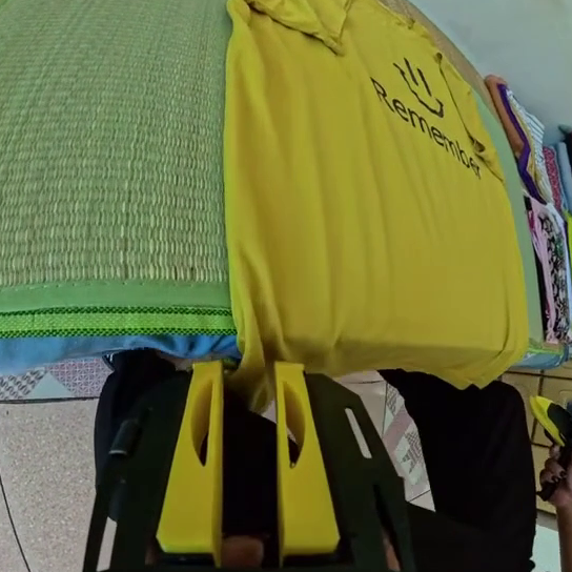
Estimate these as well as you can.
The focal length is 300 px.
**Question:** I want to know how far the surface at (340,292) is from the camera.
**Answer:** 314 millimetres

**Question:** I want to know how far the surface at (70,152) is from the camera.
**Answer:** 204 millimetres

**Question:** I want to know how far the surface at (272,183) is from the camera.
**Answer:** 294 millimetres

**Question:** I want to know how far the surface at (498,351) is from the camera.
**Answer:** 591 millimetres

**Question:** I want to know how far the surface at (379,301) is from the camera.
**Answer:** 349 millimetres

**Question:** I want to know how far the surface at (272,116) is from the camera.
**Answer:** 316 millimetres

